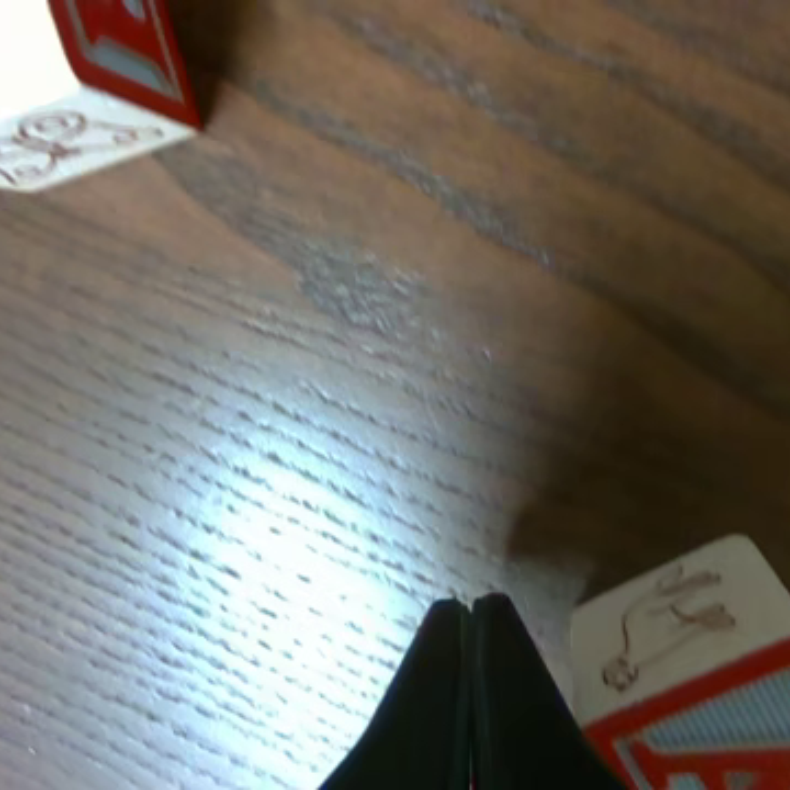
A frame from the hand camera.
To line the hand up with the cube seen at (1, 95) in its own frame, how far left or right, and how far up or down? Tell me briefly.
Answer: It's 5 cm to the left and 7 cm up.
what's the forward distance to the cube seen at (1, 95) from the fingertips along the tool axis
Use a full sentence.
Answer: The forward distance from the fingertips along the tool axis to the cube seen at (1, 95) is 1 cm.
